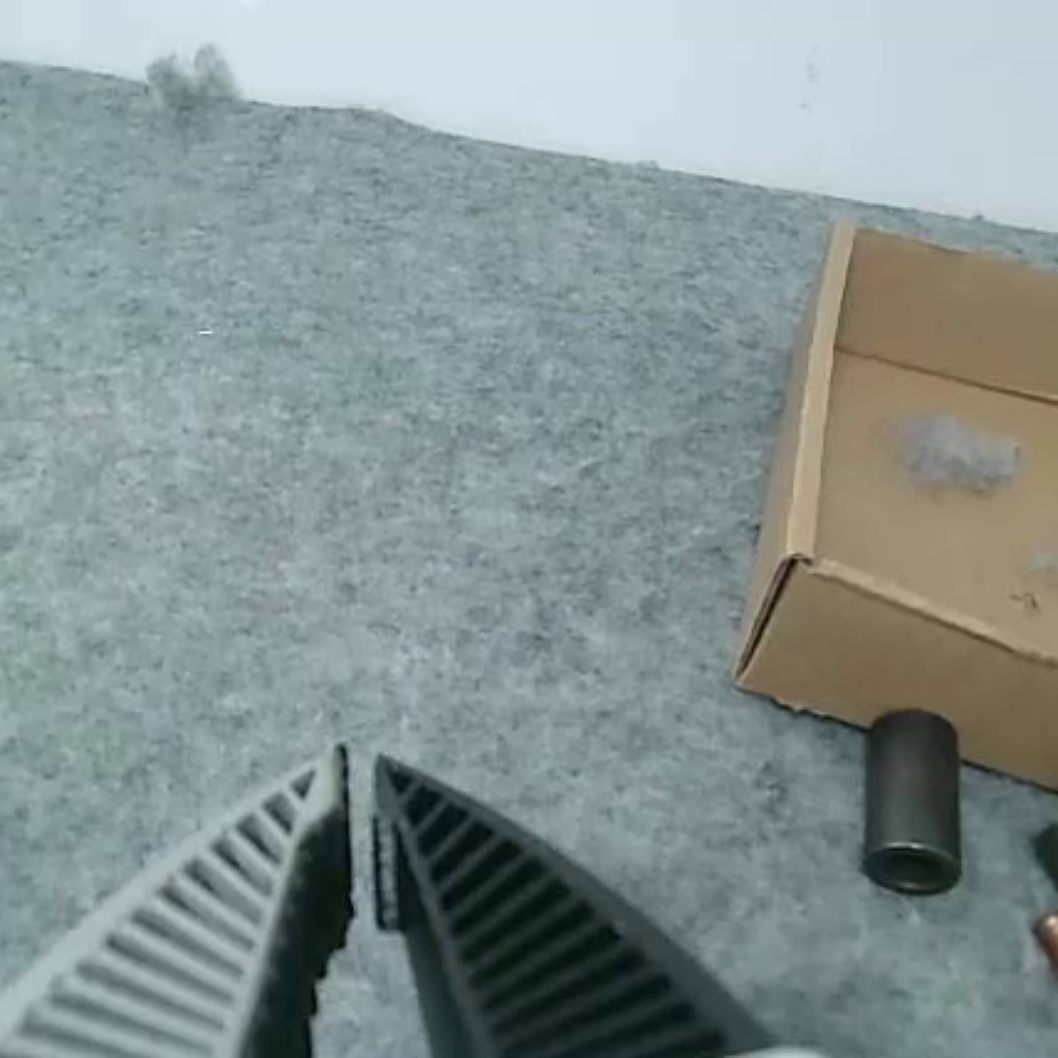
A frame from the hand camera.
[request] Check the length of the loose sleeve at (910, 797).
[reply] 0.035 metres
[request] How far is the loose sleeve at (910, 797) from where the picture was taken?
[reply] 0.209 metres
